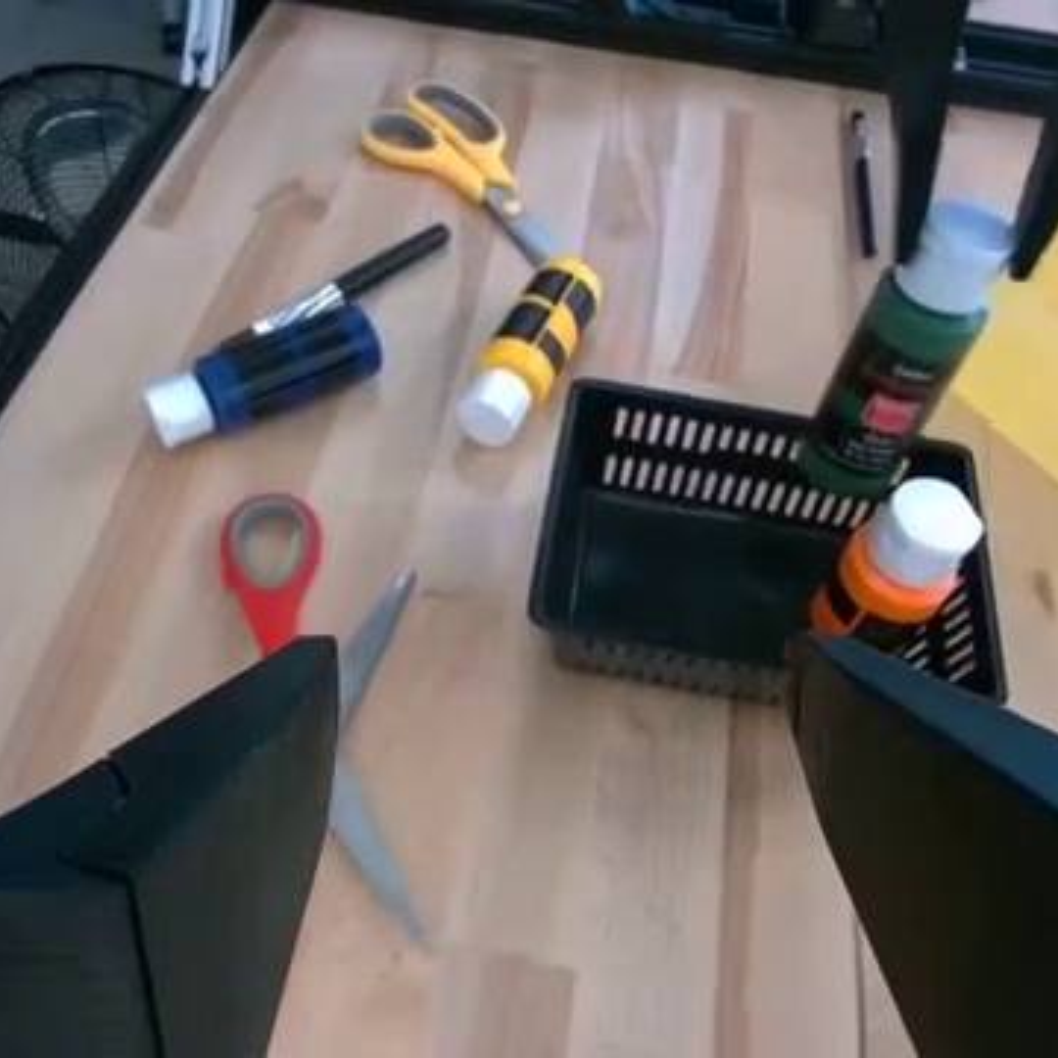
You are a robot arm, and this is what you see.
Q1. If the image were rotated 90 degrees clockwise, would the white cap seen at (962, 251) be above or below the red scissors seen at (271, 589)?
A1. below

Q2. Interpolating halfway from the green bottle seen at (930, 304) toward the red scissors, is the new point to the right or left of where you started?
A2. left

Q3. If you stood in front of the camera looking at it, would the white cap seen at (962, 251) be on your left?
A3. yes

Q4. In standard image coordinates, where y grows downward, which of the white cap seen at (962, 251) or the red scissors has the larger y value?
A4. the red scissors

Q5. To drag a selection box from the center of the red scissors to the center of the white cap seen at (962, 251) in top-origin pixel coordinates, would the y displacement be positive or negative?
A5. negative

